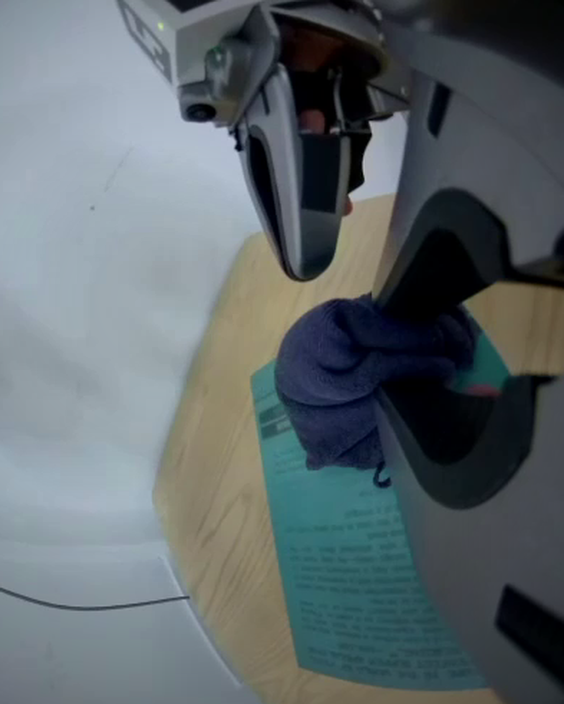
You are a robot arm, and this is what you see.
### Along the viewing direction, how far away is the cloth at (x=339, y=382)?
9.4 cm.

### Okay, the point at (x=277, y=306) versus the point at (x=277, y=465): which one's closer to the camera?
The point at (x=277, y=465).

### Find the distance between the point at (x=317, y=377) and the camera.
9.7 cm.

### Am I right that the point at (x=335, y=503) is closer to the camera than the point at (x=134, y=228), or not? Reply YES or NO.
YES.

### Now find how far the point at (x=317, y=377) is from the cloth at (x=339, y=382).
1.0 cm.

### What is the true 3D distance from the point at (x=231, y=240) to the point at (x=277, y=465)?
41.7 cm.

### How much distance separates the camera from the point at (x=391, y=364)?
9.0 cm.

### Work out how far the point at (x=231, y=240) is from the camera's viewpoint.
40.7 cm.

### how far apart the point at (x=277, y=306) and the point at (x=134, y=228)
28.2 cm.

